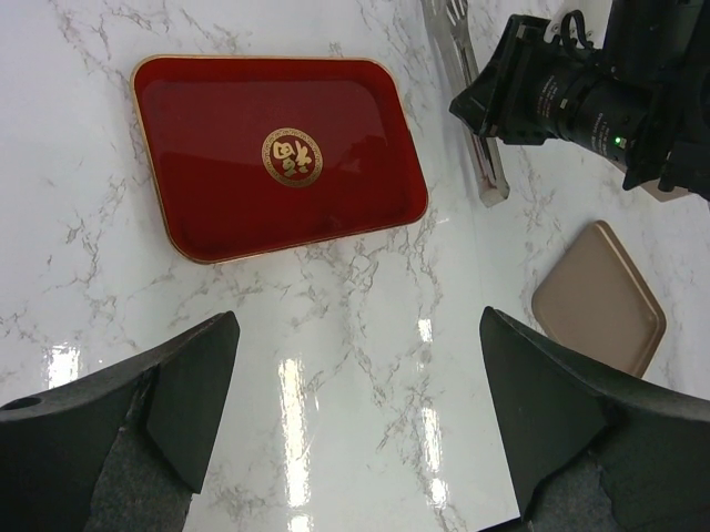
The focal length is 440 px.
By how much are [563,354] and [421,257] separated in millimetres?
333

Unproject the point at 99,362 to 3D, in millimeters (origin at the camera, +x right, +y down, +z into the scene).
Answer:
(-181, 66, 297)

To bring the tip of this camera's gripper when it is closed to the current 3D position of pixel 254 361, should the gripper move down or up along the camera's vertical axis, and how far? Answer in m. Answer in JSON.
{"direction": "down", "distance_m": 0.056}

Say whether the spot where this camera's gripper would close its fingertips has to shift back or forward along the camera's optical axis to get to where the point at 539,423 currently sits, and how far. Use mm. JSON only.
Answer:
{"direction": "back", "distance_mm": 49}

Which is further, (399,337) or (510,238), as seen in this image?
(510,238)

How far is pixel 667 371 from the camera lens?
58.7 centimetres

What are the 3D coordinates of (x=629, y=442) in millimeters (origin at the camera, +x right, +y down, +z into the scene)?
(41, 27, 66)

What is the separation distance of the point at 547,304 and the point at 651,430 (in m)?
0.475

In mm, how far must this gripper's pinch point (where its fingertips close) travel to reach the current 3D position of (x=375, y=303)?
253

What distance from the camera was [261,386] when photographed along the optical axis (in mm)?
344

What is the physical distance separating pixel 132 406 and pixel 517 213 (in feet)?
1.602

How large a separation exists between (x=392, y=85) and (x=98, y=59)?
25.4 centimetres

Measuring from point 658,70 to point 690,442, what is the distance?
28.6 cm

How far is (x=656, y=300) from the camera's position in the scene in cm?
59.1

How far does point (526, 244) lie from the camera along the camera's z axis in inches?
19.81

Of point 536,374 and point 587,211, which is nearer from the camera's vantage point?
point 536,374

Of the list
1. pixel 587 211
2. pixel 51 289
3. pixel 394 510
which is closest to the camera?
pixel 51 289

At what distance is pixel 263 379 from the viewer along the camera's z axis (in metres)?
0.345

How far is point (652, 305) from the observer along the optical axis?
1.938 ft

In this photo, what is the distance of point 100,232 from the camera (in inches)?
12.23

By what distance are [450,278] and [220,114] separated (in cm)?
26.5

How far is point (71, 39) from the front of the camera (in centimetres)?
32.3

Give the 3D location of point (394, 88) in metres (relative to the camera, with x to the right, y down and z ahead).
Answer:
(0.033, -0.178, 0.429)

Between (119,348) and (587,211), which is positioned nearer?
(119,348)

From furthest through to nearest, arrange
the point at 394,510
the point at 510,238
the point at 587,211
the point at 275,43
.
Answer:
the point at 587,211 > the point at 510,238 > the point at 275,43 > the point at 394,510

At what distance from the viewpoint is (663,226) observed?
64.3 centimetres

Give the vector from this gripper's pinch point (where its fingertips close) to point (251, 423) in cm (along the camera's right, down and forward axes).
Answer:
(-8.4, 10.3, 18.6)
